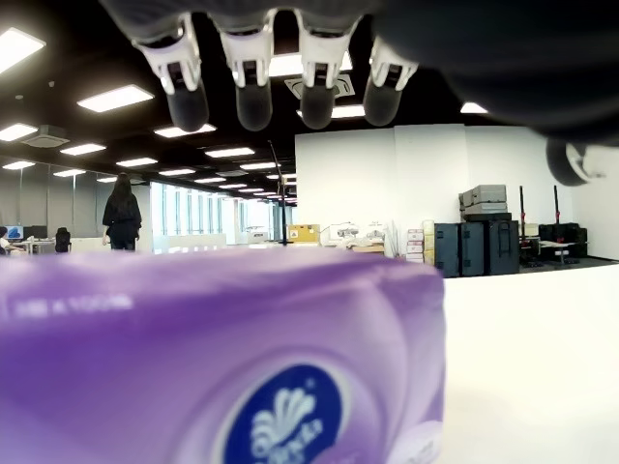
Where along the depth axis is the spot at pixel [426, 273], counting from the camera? Depth: 9.4cm.
